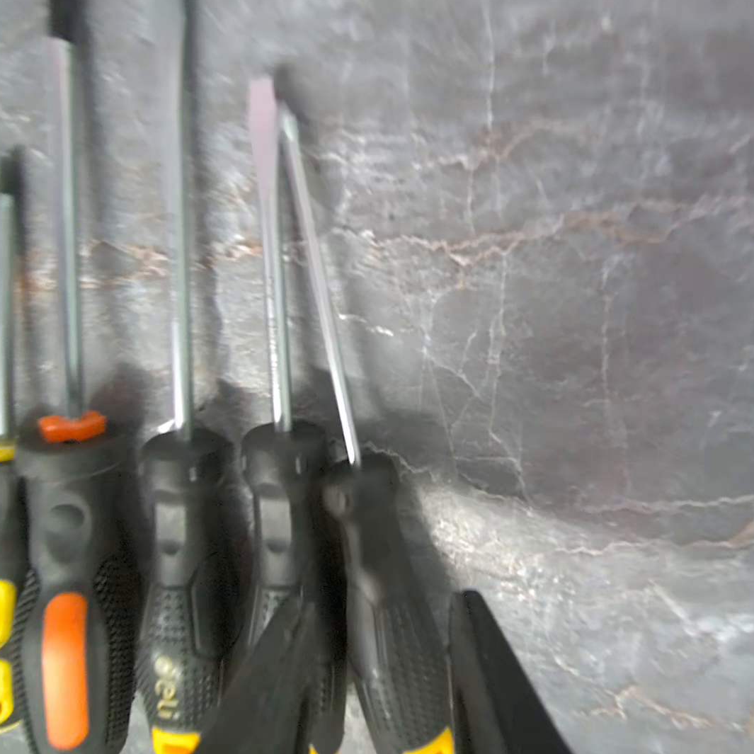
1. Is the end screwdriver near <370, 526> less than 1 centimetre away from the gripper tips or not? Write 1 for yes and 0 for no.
0
